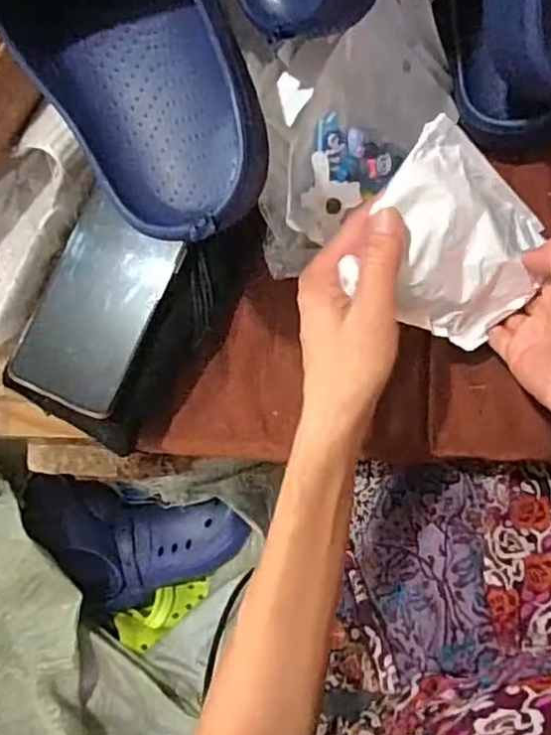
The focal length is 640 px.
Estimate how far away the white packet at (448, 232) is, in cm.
37.4
